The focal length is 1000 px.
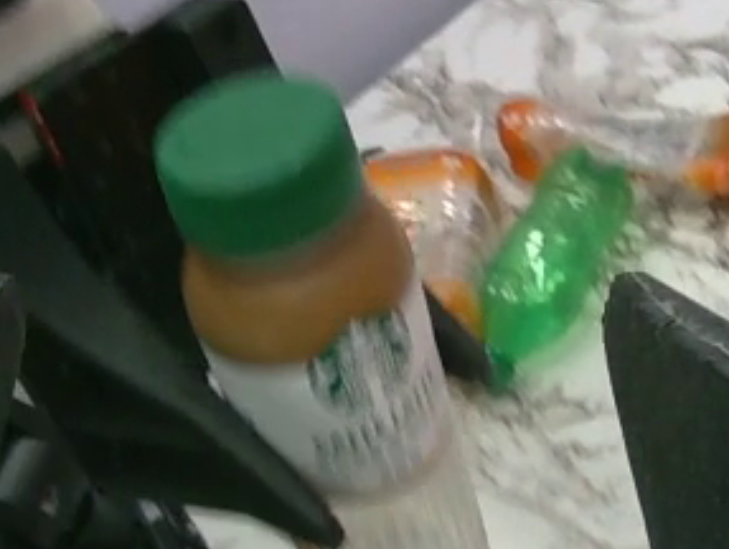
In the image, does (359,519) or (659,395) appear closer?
(659,395)

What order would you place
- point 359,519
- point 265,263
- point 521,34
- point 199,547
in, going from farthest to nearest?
1. point 521,34
2. point 199,547
3. point 359,519
4. point 265,263

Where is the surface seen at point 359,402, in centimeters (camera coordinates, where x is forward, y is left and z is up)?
(21.2, 0.1, -2.6)

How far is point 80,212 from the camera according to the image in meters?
0.25

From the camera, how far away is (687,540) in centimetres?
11.7

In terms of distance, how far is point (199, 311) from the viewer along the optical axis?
0.21 metres

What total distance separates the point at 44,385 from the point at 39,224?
43 mm

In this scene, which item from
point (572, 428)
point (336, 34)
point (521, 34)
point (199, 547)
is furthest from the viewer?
point (336, 34)

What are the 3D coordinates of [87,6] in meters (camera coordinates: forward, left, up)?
(0.260, 0.074, 0.072)

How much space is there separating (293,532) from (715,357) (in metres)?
0.15

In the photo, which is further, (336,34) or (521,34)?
(336,34)

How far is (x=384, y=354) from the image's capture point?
208 mm

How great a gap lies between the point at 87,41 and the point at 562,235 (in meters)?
0.41

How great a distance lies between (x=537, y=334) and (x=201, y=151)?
44.7 centimetres

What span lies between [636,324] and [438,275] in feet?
1.59

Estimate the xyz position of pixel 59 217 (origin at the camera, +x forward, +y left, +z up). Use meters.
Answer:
(0.252, 0.078, 0.015)

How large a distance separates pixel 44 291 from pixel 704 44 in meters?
0.63

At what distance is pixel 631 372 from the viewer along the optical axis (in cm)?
13.6

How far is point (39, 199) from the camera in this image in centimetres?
22.7

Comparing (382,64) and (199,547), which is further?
(382,64)

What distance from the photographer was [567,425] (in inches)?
23.01

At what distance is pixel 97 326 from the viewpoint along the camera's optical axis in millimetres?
226

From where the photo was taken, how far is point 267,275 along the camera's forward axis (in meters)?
0.20
